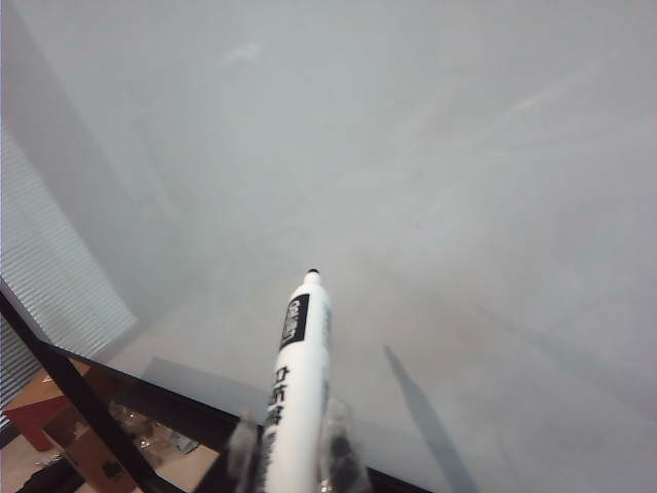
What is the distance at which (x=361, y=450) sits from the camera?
1.094 feet

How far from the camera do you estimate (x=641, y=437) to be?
18.5 centimetres

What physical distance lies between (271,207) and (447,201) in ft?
0.35

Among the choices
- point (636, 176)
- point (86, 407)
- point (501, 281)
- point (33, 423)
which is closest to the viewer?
point (636, 176)

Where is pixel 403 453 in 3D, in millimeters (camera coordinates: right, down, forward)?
(45, 134, 302)

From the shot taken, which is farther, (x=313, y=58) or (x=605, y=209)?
(x=313, y=58)

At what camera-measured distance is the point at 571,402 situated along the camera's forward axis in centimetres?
19.7

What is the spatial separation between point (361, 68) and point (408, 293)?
10.4cm

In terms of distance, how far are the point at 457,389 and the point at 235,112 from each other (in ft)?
0.59

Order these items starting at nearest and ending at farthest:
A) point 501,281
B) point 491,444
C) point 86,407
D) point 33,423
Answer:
point 501,281, point 491,444, point 86,407, point 33,423

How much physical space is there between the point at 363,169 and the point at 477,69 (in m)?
0.07

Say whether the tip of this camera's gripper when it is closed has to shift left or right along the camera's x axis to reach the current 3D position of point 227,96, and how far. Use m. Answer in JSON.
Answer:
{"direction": "left", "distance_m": 0.044}

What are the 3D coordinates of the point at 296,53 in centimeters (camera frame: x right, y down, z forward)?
(-1.6, -7.8, 19.2)

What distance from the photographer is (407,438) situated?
29.1cm

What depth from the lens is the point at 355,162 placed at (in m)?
0.20

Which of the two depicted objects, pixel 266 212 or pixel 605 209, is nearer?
pixel 605 209

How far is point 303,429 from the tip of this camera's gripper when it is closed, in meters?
0.01

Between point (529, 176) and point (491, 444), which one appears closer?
point (529, 176)

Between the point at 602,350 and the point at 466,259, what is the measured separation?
5.9cm

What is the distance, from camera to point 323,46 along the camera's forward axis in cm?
18.2

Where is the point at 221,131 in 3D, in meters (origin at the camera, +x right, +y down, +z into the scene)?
(-0.060, -0.060, 0.248)

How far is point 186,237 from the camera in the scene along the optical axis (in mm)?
335

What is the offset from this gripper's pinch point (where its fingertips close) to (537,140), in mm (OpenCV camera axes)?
(74, -71, 55)

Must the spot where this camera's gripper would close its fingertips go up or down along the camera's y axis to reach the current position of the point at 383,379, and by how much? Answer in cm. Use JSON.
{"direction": "down", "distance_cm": 4.2}

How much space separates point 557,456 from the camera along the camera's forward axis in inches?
8.62

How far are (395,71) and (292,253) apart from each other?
0.13 metres

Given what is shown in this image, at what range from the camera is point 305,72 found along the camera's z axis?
0.636 feet
